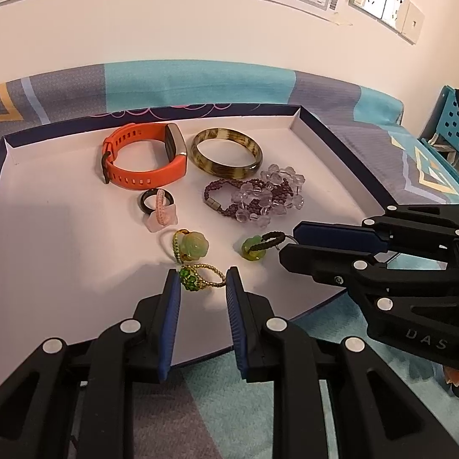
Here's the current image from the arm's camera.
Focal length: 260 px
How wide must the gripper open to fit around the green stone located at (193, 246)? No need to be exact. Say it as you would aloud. Seventeen millimetres.
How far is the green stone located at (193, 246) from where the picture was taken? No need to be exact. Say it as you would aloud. One hundred forty-five millimetres.
